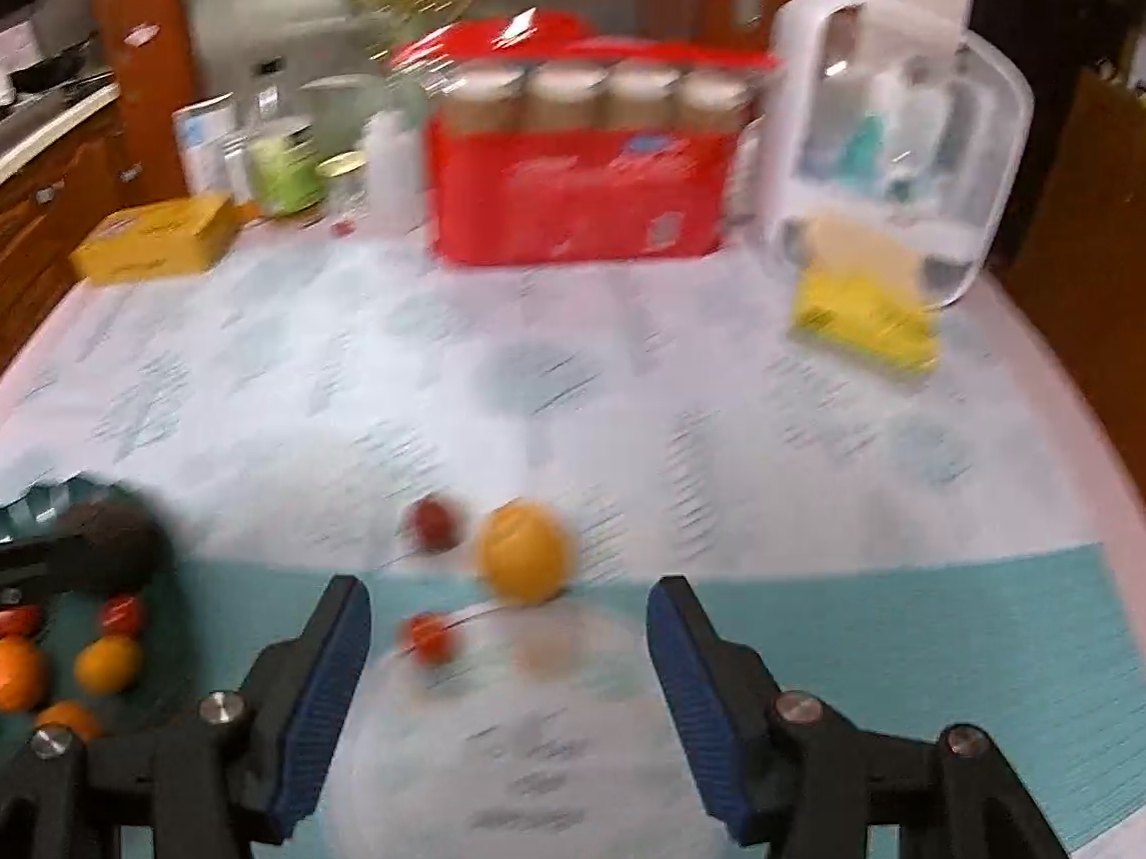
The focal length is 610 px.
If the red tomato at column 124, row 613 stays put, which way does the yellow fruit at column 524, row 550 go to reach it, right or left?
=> Left
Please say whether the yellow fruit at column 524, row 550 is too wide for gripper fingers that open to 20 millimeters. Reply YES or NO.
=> YES
